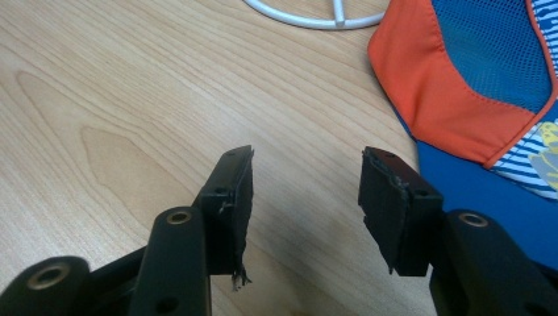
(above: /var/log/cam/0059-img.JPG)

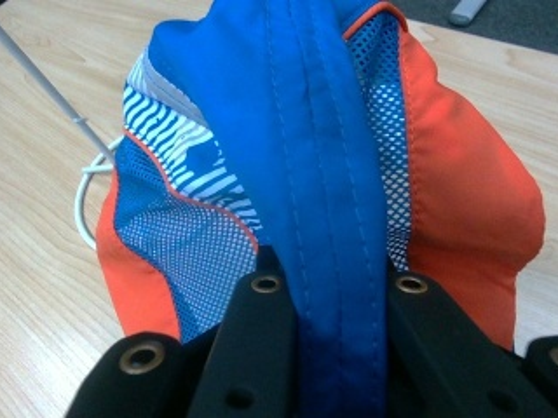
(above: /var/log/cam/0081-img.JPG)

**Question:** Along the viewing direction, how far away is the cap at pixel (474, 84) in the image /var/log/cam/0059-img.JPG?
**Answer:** 136 mm.

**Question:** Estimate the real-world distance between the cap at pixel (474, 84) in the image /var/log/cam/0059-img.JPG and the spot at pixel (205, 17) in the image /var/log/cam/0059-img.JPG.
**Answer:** 160 mm.

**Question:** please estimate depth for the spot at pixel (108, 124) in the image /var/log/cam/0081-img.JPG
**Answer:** 372 mm.

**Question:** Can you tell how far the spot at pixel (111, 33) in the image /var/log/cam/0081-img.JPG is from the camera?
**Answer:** 450 mm.

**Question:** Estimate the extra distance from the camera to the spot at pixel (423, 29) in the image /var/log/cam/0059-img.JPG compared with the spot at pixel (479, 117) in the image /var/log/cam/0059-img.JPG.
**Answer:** 20 mm.

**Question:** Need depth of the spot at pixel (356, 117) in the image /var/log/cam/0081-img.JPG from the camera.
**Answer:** 80 mm.

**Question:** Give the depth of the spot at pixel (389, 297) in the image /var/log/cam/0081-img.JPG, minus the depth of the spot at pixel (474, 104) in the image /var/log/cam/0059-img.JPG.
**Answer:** -55 mm.

